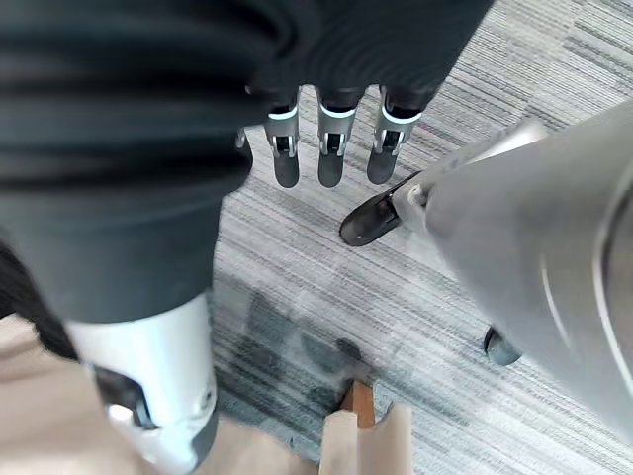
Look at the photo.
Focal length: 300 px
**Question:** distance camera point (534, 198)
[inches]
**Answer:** Approx. 5.5 inches

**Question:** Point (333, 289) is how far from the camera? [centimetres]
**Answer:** Approx. 60.6 centimetres

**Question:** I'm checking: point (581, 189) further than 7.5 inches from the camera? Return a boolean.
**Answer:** False

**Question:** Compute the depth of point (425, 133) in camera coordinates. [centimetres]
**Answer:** Approx. 55.0 centimetres

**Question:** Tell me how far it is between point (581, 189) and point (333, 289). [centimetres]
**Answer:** Approx. 50.4 centimetres

